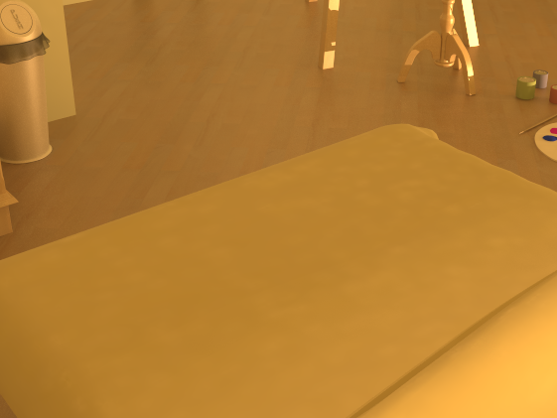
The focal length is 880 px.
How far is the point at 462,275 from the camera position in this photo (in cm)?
156

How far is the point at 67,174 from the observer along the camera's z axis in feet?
9.45

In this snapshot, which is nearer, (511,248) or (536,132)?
(511,248)

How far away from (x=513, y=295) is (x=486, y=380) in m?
0.30

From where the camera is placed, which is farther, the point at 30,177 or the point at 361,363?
the point at 30,177

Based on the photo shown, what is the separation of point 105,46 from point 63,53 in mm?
853

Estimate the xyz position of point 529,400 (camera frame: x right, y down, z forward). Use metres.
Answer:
(0.36, 0.27, 1.25)

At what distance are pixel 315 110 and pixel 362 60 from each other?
0.62 metres

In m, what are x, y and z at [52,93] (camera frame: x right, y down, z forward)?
(-0.82, -0.42, 3.22)

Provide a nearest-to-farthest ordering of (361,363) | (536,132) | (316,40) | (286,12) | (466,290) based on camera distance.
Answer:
(361,363), (466,290), (536,132), (316,40), (286,12)

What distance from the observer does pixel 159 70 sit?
3.72 metres

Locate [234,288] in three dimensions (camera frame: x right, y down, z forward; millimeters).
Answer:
(-74, 136, 1536)

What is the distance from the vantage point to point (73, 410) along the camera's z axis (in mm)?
1304

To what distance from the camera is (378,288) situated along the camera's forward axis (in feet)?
5.02

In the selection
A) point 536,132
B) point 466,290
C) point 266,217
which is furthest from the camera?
point 536,132

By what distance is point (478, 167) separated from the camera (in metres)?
1.93

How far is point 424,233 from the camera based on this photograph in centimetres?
169

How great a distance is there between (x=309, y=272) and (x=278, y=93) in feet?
6.51

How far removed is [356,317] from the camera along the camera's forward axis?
57.4 inches

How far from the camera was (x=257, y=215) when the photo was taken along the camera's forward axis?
1757 millimetres

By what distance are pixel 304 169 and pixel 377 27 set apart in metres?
2.47

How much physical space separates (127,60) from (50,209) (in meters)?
1.34

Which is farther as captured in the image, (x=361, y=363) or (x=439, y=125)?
(x=439, y=125)
